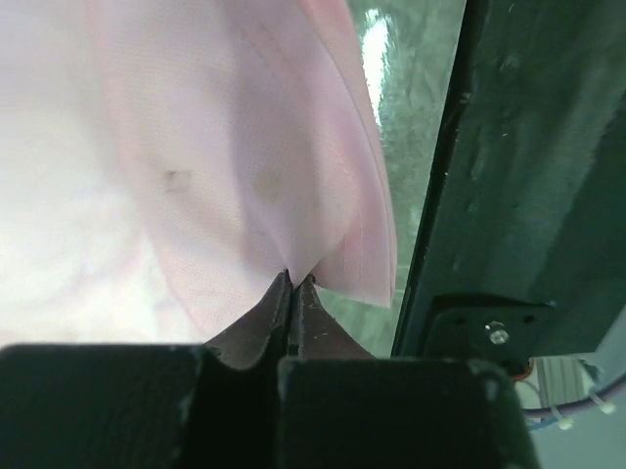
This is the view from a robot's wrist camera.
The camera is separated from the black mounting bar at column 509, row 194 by 17.3 centimetres.
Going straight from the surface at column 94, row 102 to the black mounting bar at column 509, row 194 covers 17.7 centimetres.
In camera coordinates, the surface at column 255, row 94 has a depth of 14.3 centimetres.
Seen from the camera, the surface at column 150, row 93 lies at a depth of 14.2 centimetres.
